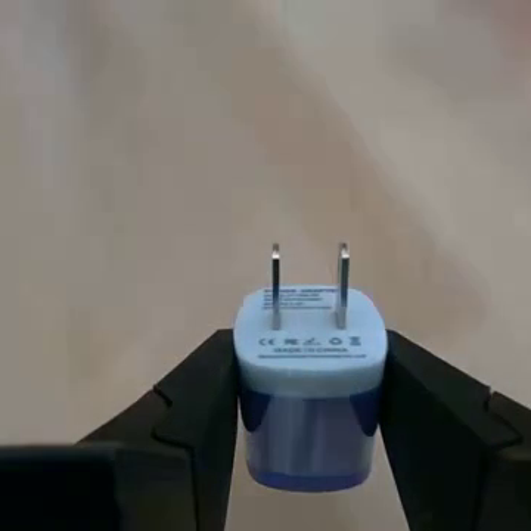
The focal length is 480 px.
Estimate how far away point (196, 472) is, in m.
0.063
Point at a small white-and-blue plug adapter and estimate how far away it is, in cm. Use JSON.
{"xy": [310, 385], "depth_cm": 8.3}
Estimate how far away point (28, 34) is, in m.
0.244
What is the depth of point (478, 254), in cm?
18.4
